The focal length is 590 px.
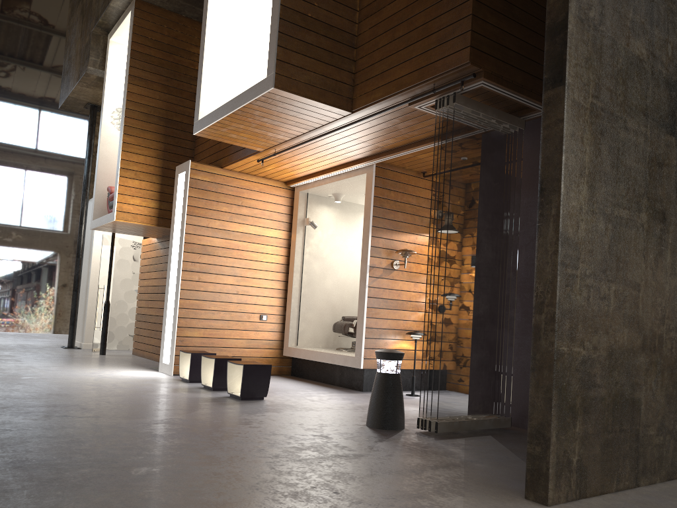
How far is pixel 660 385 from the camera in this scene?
12.7 ft

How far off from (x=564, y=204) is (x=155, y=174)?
7476 millimetres

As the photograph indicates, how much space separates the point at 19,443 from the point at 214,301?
492cm

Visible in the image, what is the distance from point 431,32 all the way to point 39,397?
16.3 ft

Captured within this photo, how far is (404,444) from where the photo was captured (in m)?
4.53

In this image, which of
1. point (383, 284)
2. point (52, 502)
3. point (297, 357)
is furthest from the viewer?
point (297, 357)

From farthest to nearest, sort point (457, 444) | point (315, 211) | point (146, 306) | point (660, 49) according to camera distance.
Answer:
point (146, 306), point (315, 211), point (457, 444), point (660, 49)

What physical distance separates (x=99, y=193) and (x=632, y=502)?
31.0 ft

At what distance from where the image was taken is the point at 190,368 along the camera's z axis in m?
7.49

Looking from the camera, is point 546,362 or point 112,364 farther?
point 112,364

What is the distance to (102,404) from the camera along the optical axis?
5.46 meters

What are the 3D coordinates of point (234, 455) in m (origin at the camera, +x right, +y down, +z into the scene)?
(-0.68, 1.12, 3.83)

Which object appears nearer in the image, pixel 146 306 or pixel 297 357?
pixel 297 357

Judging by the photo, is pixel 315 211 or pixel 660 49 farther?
pixel 315 211

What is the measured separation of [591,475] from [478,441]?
1.52 meters

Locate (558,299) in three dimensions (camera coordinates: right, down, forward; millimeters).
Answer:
(1214, 88, 3225)

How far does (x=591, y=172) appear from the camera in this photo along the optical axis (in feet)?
11.2

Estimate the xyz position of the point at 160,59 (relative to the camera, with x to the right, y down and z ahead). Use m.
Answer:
(-2.85, -3.59, 9.39)

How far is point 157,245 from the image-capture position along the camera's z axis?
10823 mm

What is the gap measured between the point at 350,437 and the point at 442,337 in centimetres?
116

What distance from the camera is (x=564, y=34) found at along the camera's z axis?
3328 mm

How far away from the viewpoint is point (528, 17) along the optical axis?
5.20m

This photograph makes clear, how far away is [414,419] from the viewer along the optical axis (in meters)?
5.82
